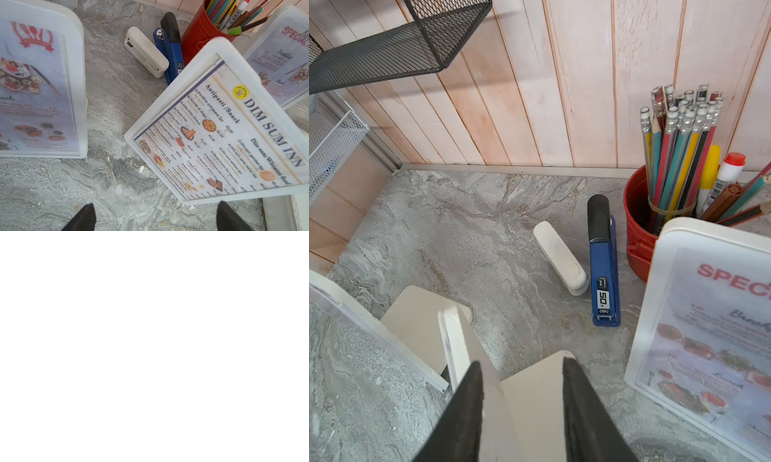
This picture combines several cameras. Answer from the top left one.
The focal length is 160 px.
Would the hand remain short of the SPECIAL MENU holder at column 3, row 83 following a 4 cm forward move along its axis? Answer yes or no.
yes
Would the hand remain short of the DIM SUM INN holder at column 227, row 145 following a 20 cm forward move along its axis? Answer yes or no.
no
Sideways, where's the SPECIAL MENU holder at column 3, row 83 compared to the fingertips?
Estimate: 12 cm to the left.
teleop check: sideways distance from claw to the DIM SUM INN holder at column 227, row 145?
That's 8 cm to the right.
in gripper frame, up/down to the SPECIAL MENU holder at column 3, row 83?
Around 5 cm up, I think.
